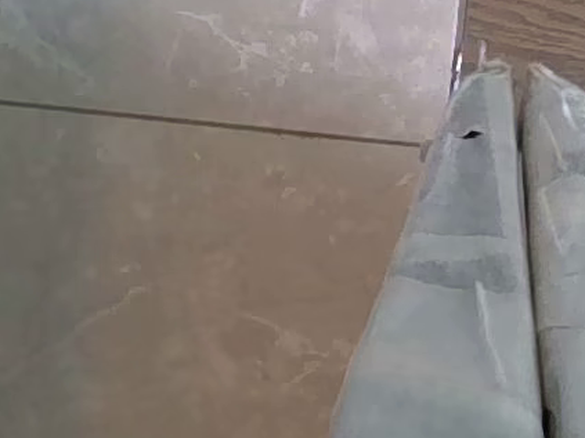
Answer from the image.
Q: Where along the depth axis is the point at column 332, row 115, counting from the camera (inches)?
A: 23.0
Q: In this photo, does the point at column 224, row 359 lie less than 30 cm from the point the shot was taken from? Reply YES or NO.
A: NO
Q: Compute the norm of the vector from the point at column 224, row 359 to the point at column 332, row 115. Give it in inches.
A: 6.9
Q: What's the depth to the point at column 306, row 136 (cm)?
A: 58.9
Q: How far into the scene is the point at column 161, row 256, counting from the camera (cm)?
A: 60.8
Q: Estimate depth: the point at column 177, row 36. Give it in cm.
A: 59.7
